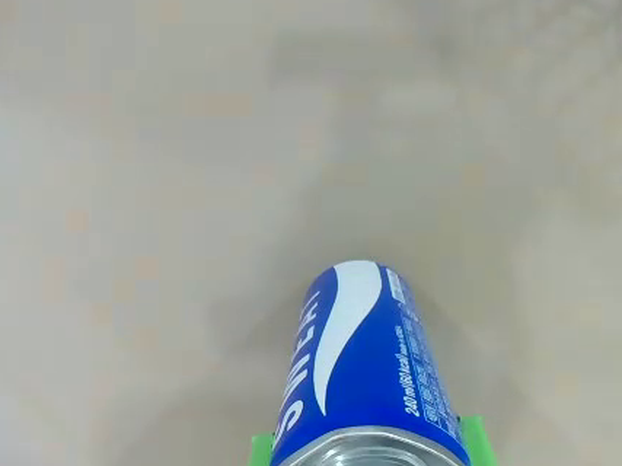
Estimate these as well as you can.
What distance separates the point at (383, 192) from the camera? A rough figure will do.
24cm

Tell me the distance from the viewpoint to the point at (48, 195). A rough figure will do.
24cm

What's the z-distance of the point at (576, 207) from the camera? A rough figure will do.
23cm

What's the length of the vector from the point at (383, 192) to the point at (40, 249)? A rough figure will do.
17cm

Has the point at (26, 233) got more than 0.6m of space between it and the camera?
No

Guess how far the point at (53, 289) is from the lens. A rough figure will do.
25cm

